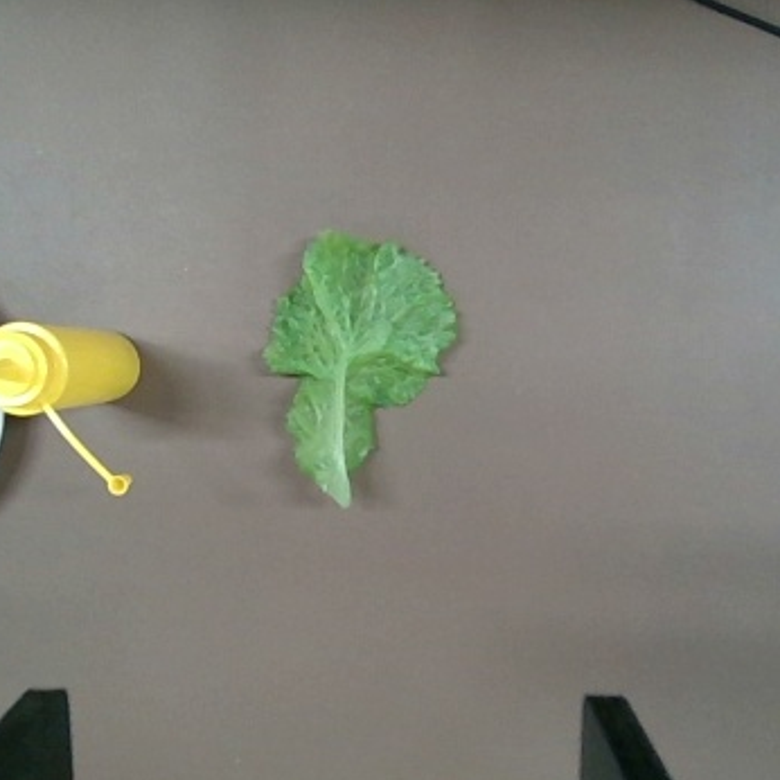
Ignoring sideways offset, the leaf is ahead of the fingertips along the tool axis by 0.41 m.
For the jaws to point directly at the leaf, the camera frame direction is up.
